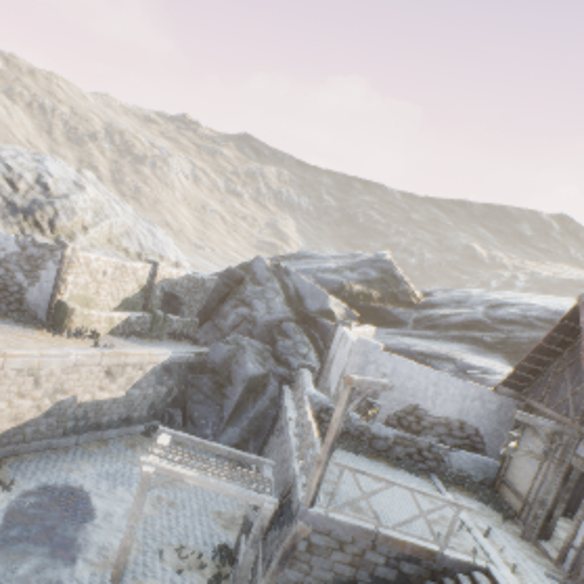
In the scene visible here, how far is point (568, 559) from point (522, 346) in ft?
62.6

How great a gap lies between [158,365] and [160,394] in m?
1.52

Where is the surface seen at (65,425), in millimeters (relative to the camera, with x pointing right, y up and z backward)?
(-7746, -4578, -21554)

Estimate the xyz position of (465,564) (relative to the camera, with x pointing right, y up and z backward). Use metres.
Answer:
(3.56, -5.77, -14.20)

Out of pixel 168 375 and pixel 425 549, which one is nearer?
pixel 425 549

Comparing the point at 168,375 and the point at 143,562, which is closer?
the point at 143,562

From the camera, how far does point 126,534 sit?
1426 centimetres

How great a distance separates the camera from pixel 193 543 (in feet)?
58.3

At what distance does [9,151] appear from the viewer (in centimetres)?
3631

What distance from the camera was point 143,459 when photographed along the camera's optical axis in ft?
46.8

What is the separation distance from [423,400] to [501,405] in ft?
7.11

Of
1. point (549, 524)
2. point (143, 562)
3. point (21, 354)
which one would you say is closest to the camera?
point (143, 562)

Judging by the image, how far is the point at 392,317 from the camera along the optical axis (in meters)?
35.9

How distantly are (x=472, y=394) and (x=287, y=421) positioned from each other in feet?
18.3

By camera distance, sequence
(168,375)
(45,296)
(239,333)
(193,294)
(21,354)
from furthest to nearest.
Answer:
(193,294) > (239,333) > (168,375) > (45,296) > (21,354)

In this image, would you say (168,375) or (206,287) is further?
(206,287)

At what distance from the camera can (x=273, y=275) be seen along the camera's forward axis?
32481 millimetres

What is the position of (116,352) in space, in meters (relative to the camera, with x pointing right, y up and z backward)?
(-6.32, -2.19, -23.11)

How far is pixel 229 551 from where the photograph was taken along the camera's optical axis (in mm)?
17603

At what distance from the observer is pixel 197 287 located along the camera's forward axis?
3375 centimetres

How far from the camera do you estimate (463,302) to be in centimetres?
3882

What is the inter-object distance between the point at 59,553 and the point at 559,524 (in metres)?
13.9

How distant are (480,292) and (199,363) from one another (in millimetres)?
20876
